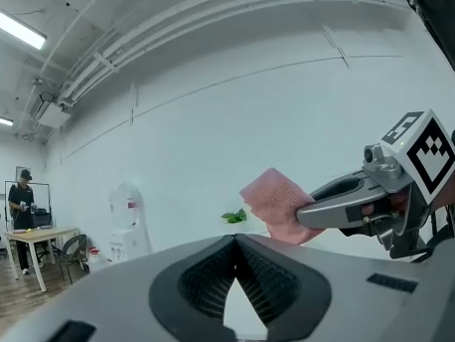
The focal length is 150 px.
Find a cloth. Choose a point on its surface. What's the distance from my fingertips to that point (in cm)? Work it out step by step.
Where the fingertips would meet: pixel (242, 233), depth ≈ 11.0 cm
Cloth: pixel (273, 197), depth ≈ 18.7 cm
Ahead = object depth − fingertip depth = 18.7 − 11.0 = 7.7 cm
Right of the fingertips ≈ 4.6 cm
Down from the fingertips ≈ -1.1 cm
Total distance = √(ahead² + right² + down²) = √(7.7² + 4.6² + (-1.1)²) = 9.0 cm
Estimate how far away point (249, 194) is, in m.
0.20
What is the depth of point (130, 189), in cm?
141.1
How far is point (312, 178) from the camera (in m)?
1.10
